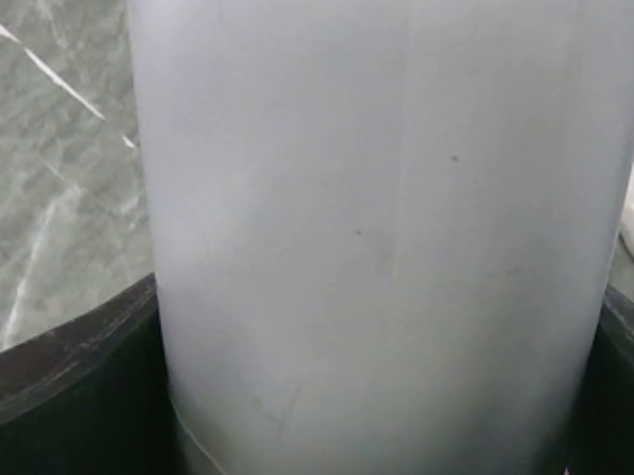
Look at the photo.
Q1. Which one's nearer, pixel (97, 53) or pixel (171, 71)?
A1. Looks like pixel (171, 71).

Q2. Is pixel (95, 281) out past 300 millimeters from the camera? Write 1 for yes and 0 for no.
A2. 1

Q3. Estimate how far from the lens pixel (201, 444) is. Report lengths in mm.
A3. Approximately 104 millimeters.

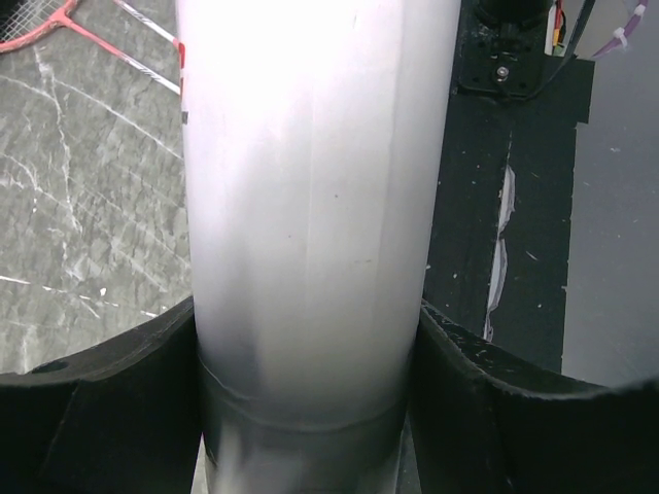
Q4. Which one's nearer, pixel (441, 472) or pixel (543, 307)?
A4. Looks like pixel (441, 472).

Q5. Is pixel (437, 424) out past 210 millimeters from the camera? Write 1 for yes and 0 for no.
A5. 0

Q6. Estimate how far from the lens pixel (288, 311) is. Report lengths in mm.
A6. Approximately 80 millimeters.

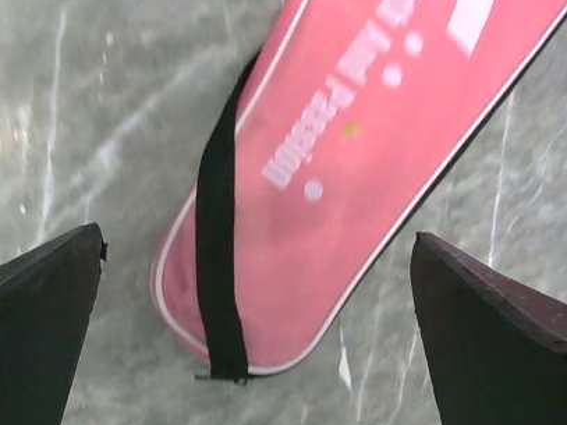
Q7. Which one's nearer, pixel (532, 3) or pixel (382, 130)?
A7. Looks like pixel (382, 130).

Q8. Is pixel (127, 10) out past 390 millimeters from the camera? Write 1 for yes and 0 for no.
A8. 0

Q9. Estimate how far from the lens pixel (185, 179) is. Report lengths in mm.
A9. Approximately 290 millimeters.

